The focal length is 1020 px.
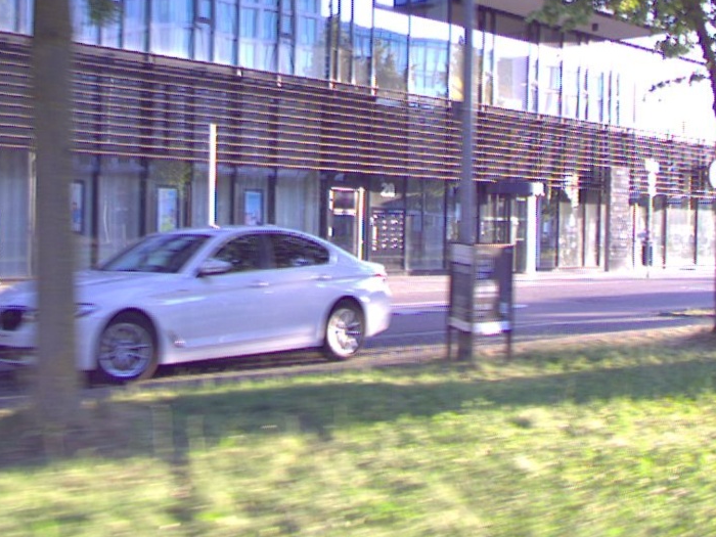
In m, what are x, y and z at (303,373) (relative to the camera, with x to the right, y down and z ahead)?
(-0.50, 0.90, 9.05)

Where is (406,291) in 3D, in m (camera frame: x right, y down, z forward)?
(0.98, 0.46, 21.95)

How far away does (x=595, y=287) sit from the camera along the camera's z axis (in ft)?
81.9

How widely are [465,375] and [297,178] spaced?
56.9 feet

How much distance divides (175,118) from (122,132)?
5.03 ft

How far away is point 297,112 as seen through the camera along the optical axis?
26.6 m

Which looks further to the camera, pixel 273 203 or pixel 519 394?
pixel 273 203

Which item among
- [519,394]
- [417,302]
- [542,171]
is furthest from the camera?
[542,171]

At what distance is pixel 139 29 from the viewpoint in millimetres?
22581

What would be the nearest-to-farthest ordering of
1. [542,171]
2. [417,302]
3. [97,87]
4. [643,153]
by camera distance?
[417,302] → [97,87] → [542,171] → [643,153]

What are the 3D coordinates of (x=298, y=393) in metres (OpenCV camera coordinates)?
(-0.49, 0.95, 8.09)

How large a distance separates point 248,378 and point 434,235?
2262 centimetres

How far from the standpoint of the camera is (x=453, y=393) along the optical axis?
865 cm

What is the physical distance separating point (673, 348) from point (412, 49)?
729 inches

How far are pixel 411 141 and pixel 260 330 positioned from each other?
18736 mm

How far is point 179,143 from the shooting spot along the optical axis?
77.9 feet

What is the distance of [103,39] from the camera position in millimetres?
21781

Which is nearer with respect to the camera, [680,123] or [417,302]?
[417,302]

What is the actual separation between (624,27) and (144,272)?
29.4 metres

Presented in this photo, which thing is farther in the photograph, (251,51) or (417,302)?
(251,51)

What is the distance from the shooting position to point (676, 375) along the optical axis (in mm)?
10400

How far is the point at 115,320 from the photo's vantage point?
9006 millimetres

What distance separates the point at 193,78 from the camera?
76.8ft
